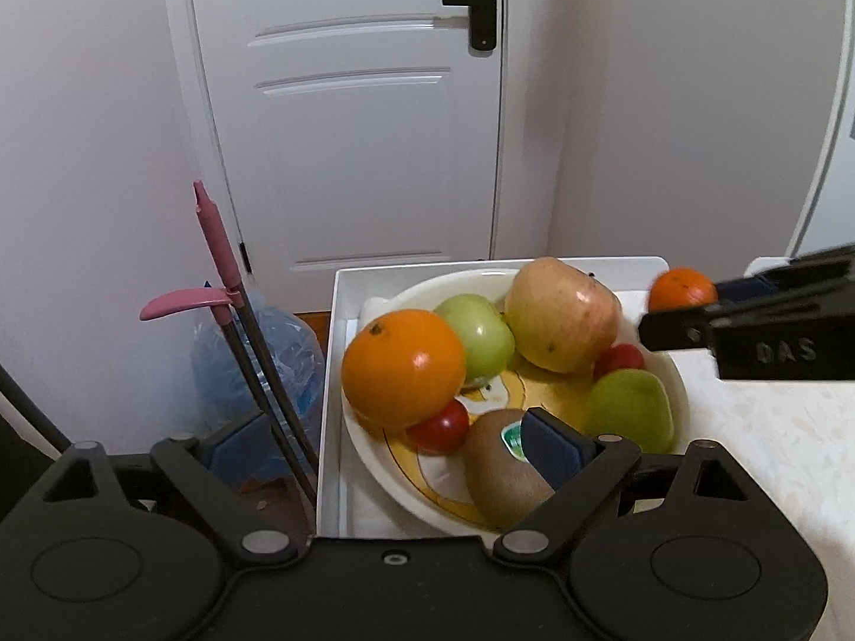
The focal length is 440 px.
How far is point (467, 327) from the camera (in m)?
0.24
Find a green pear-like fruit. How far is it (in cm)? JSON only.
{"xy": [629, 408], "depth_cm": 19.3}
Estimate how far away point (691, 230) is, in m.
0.62
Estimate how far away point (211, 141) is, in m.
1.05
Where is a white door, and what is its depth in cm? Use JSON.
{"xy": [355, 84], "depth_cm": 99.4}
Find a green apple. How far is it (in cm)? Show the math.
Pixel: (476, 337)
Edges: (461, 294), (496, 376)
Apparent size = √((496 - 461)² + (376 - 294)²) = 89 px
Actual size ≈ 5.1 cm
Distance = focal length · actual size / apparent size = 440 · 5.1 / 89 = 25.2 cm
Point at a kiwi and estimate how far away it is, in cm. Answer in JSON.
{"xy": [505, 473], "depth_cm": 18.3}
